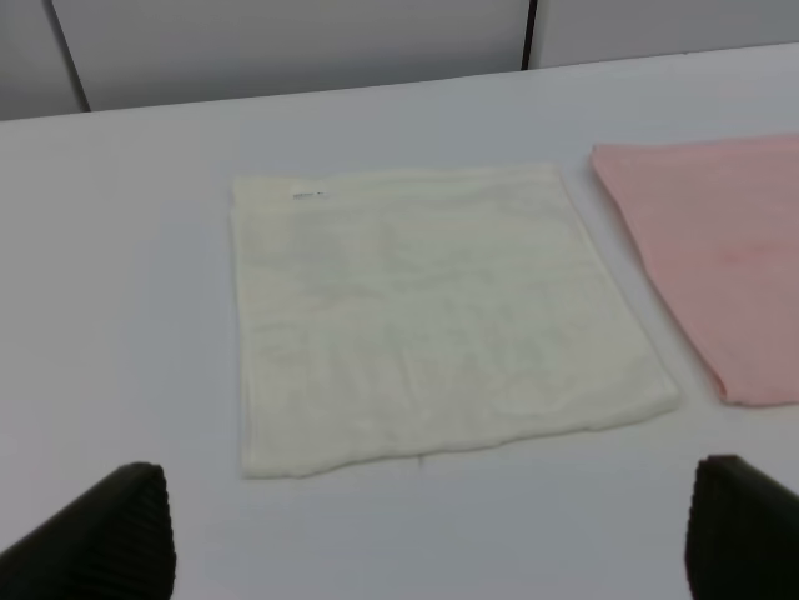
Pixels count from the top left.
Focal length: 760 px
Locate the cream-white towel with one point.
(437, 319)
